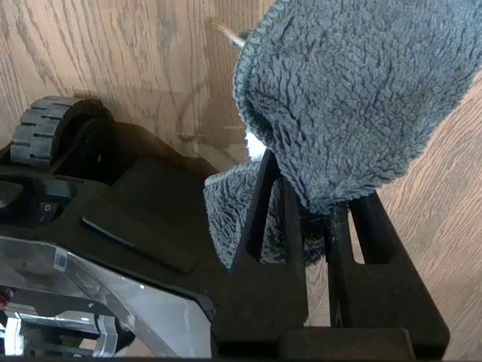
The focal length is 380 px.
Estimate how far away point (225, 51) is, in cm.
41.2
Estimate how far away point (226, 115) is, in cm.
46.3
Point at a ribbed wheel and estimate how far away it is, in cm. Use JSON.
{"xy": [55, 111], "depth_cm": 40.7}
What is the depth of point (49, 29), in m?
0.427
